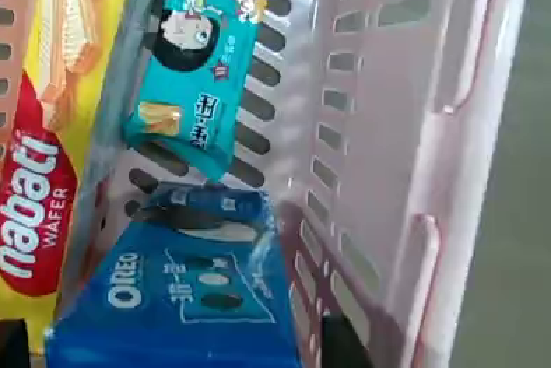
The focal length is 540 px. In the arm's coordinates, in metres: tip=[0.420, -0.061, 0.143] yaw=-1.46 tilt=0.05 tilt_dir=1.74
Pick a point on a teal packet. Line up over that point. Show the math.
Teal packet: pixel (210, 34)
Where the gripper would land: (179, 325)
Gap right in the picture ≈ 0.004 m
Gap up in the picture ≈ 0.089 m
Picture right, in the arm's axes = (cos(yaw), sin(yaw)) = (cos(-1.46), sin(-1.46)) = (0.111, -0.994)
Picture up, in the arm's axes = (-sin(yaw), cos(yaw)) = (0.994, 0.111)
Move = gap right × picture right + gap up × picture up = 0.004 × (0.111, -0.994) + 0.089 × (0.994, 0.111) = (0.089, 0.006) m
Goal = tip + move = (0.420, -0.061) + (0.089, 0.006) = (0.509, -0.055) m
Distance to move = √(0.089² + 0.006²) = 0.089 m
Already lined up (within 0.02 m)? 0.089 ≥ 0.02, so no
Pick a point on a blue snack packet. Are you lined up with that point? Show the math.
Blue snack packet: pixel (181, 337)
Where the gripper would land: (179, 325)
Gap right in the picture ≈ 0.003 m
Gap up in the picture ≈ 0.011 m, after correcting for the viewing angle (in raw pixels, the point is below the landing spot)
Picture right, in the arm's axes = (cos(yaw), sin(yaw)) = (cos(-1.46), sin(-1.46)) = (0.111, -0.994)
Picture up, in the arm's axes = (-sin(yaw), cos(yaw)) = (0.994, 0.111)
Move = gap right × picture right + gap up × picture up = 0.003 × (0.111, -0.994) + 0.011 × (0.994, 0.111) = (0.011, -0.002) m
Goal = tip + move = (0.420, -0.061) + (0.011, -0.002) = (0.431, -0.063) m
Distance to move = √(0.011² + (-0.002)²) = 0.011 m
Lined up (within 0.02 m)? 0.011 < 0.02, so yes
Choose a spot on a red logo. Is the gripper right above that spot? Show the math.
Red logo: pixel (34, 203)
Where the gripper would land: (179, 325)
Gap right in the picture ≈ -0.058 m
Gap up in the picture ≈ 0.025 m
Picture right, in the arm's axes = (cos(yaw), sin(yaw)) = (cos(-1.46), sin(-1.46)) = (0.111, -0.994)
Picture up, in the arm's axes = (-sin(yaw), cos(yaw)) = (0.994, 0.111)
Move = gap right × picture right + gap up × picture up = -0.058 × (0.111, -0.994) + 0.025 × (0.994, 0.111) = (0.018, 0.060) m
Goal = tip + move = (0.420, -0.061) + (0.018, 0.060) = (0.438, -0.001) m
Distance to move = √(0.018² + 0.060²) = 0.063 m
Lined up (within 0.02 m)? 0.063 ≥ 0.02, so no
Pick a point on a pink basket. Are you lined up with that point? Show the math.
Pink basket: pixel (460, 49)
Where the gripper would land: (179, 325)
Gap right in the picture ≈ 0.072 m
Gap up in the picture ≈ 0.078 m
Picture right, in the arm's axes = (cos(yaw), sin(yaw)) = (cos(-1.46), sin(-1.46)) = (0.111, -0.994)
Picture up, in the arm's axes = (-sin(yaw), cos(yaw)) = (0.994, 0.111)
Move = gap right × picture right + gap up × picture up = 0.072 × (0.111, -0.994) + 0.078 × (0.994, 0.111) = (0.086, -0.063) m
Goal = tip + move = (0.420, -0.061) + (0.086, -0.063) = (0.506, -0.124) m
Distance to move = √(0.086² + (-0.063)²) = 0.107 m
Lined up (within 0.02 m)? 0.107 ≥ 0.02, so no
